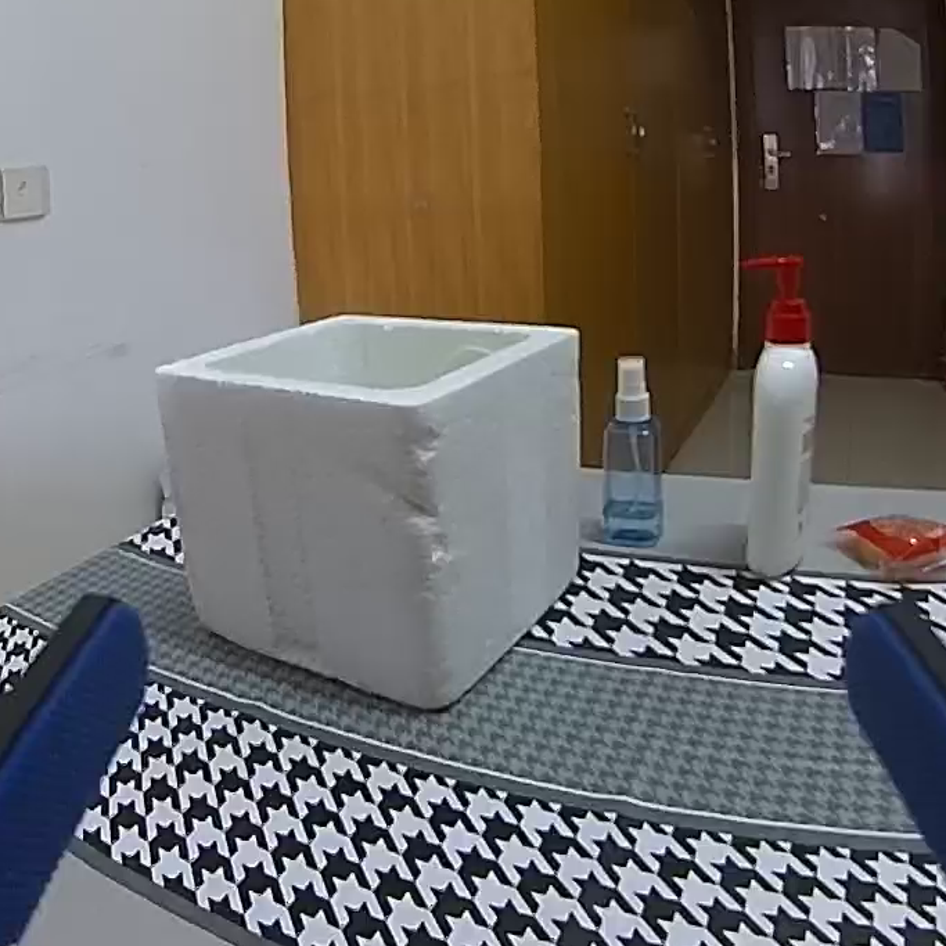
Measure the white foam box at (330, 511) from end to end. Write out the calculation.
Physical span ≈ 23.1 cm
Endpoints: (177, 511), (578, 511)
Span in the image = 578 - 177 = 401 px
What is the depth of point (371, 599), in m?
0.391
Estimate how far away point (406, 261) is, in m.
1.745
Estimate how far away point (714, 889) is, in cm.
26.5
